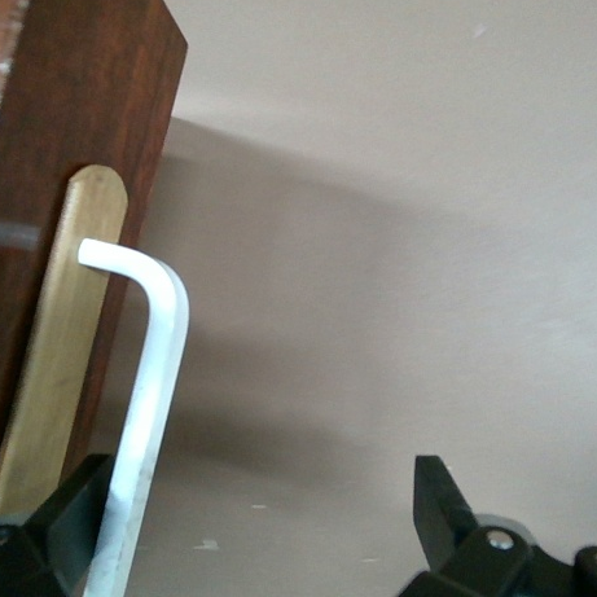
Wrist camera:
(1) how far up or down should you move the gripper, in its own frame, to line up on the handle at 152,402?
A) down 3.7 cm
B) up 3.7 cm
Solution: B
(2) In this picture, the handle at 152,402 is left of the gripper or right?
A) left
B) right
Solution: A
